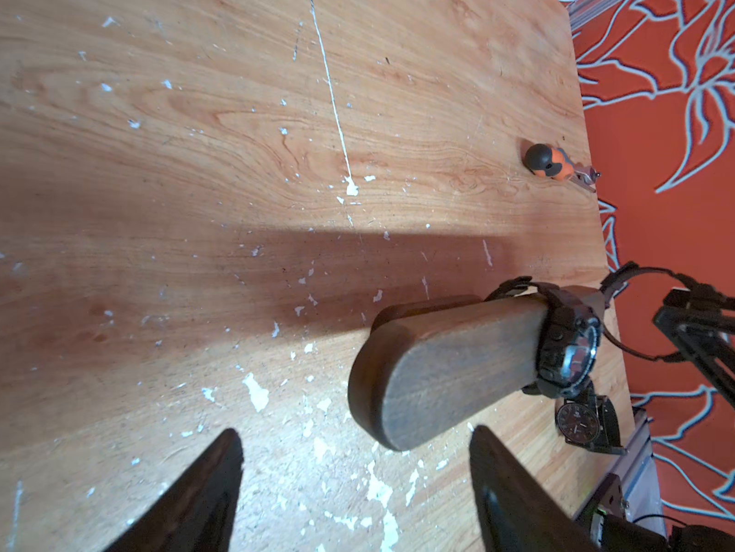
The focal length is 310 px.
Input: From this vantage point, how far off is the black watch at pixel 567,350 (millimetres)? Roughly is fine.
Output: Looks like 189 millimetres.
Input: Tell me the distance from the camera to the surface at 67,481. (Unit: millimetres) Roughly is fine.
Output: Its depth is about 119 millimetres.
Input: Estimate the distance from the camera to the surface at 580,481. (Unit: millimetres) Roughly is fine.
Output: 402 millimetres from the camera.
